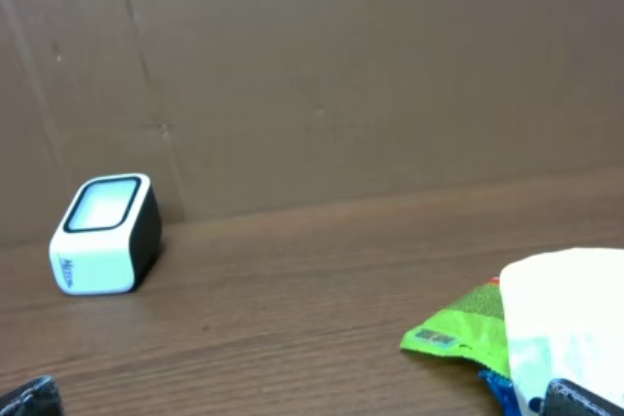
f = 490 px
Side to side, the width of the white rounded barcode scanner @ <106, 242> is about 11.1 centimetres.
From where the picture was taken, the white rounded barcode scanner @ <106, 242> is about 49.0 centimetres away.
